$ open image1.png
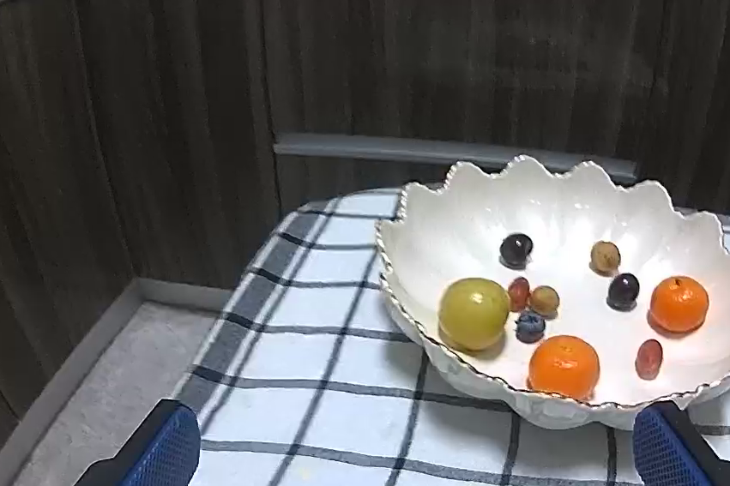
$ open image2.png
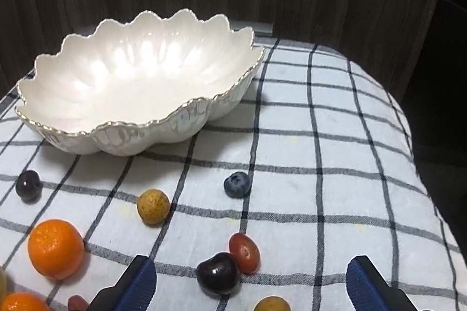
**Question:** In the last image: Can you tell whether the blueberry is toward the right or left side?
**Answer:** Left.

